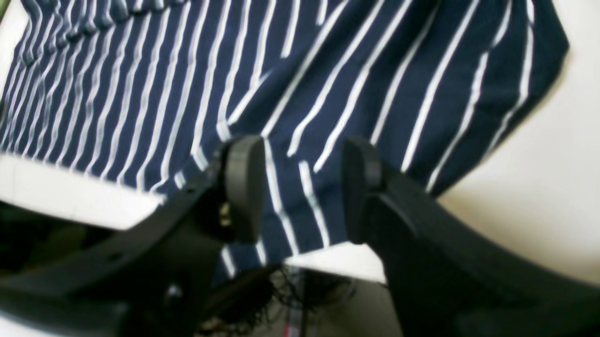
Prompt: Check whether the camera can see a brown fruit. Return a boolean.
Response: false

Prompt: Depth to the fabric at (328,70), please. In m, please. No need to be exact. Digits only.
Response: 0.21

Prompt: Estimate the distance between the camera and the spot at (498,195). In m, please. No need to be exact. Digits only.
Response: 0.17

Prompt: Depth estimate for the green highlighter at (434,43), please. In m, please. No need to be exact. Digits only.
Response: not in view

